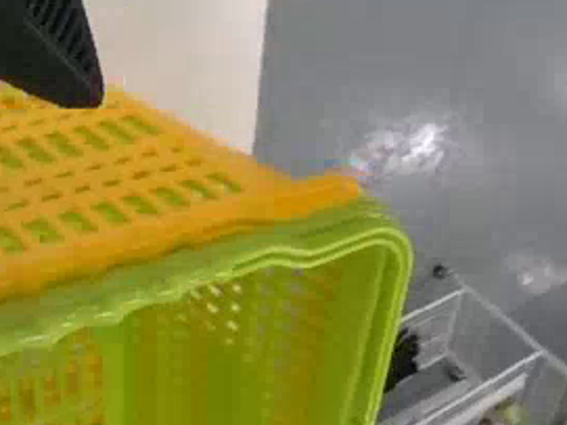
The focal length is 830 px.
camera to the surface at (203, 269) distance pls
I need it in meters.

0.264 m

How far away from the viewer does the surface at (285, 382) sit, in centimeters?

40.3 cm

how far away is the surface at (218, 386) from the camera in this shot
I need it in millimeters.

453 mm

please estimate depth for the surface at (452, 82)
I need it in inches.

72.1 in

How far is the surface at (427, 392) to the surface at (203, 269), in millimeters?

2341 mm

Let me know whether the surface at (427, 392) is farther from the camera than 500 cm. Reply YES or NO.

NO

